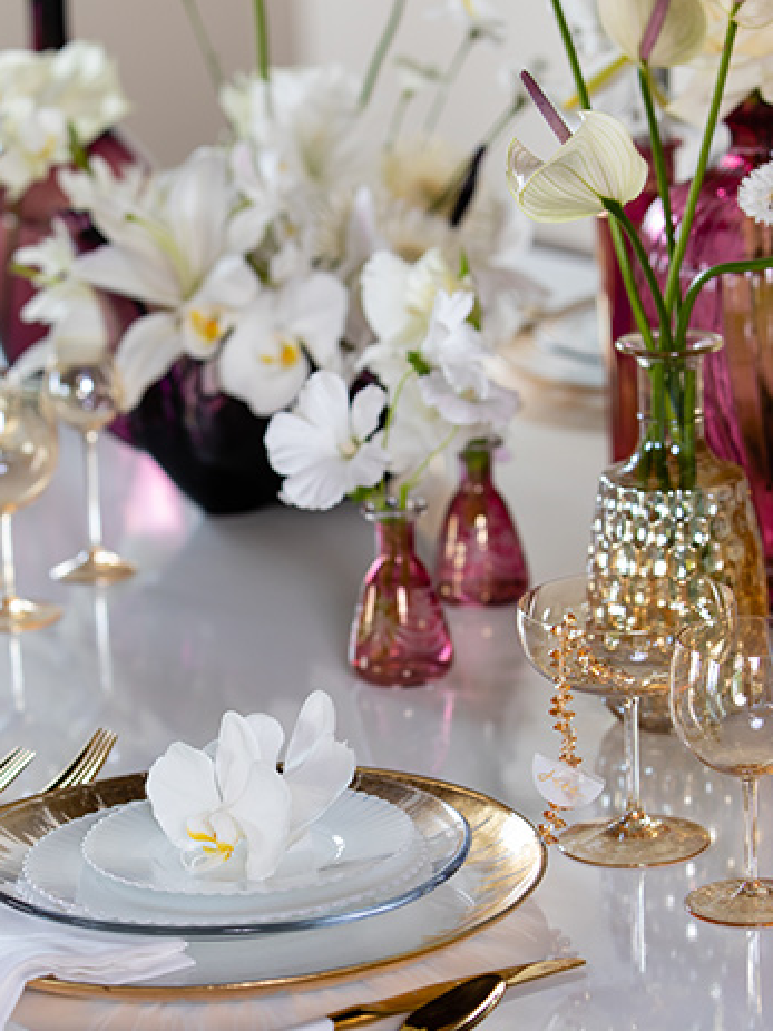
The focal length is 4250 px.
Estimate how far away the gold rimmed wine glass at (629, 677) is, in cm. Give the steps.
Edge pixels: (583, 577), (640, 867)
Actual span ≈ 15.6 cm
Span in the image = √((640 - 583)² + (867 - 577)²) = 296 px
Distance from the camera = focal length × actual span / span in the image = 4250 × 15.6 / 296 = 224.0 cm
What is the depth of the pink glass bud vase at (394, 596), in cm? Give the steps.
Edge pixels: (401, 508), (400, 686)
Actual span ≈ 10.5 cm
Span in the image = √((401 - 400)² + (686 - 508)²) = 178 px
Distance from the camera = focal length × actual span / span in the image = 4250 × 10.5 / 178 = 250.7 cm
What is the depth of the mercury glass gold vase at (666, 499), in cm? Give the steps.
Edge pixels: (636, 332), (647, 628)
Actual span ≈ 16.4 cm
Span in the image = √((647 - 636)² + (628 - 332)²) = 296 px
Distance from the camera = focal length × actual span / span in the image = 4250 × 16.4 / 296 = 235.5 cm
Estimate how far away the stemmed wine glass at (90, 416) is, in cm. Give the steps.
Edge pixels: (87, 363), (93, 585)
Actual span ≈ 14.6 cm
Span in the image = √((93 - 87)² + (585 - 363)²) = 222 px
Distance from the camera = focal length × actual span / span in the image = 4250 × 14.6 / 222 = 279.5 cm
